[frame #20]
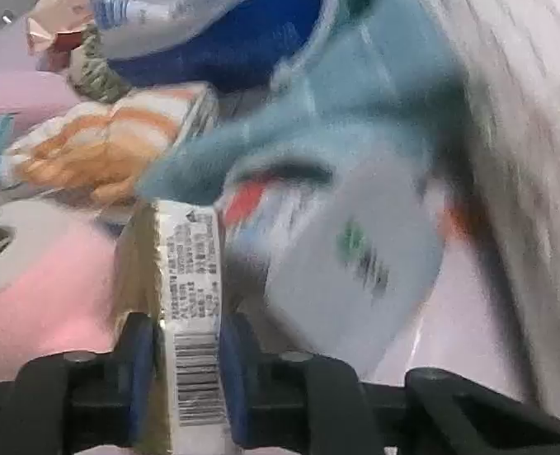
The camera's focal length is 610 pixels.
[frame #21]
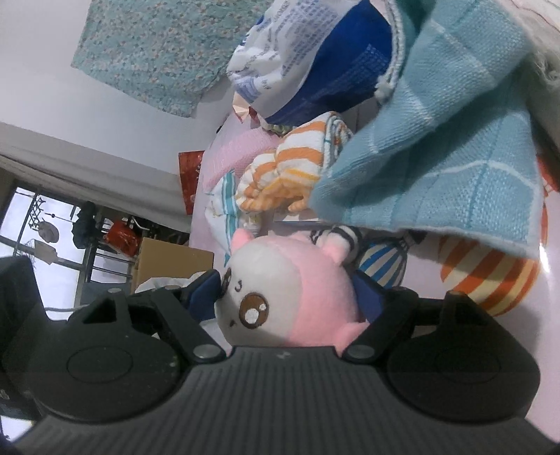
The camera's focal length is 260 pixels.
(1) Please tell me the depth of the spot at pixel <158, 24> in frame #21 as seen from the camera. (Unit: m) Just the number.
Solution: 1.204
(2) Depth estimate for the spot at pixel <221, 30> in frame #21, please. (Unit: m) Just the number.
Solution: 1.304
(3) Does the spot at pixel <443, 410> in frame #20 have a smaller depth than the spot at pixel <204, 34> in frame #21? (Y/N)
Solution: Y.
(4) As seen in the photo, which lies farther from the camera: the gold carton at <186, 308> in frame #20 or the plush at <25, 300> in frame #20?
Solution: plush
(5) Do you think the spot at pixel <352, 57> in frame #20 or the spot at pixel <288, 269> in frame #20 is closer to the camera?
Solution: spot at pixel <288, 269> in frame #20
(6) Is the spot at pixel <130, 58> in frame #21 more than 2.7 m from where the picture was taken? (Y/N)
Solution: N.
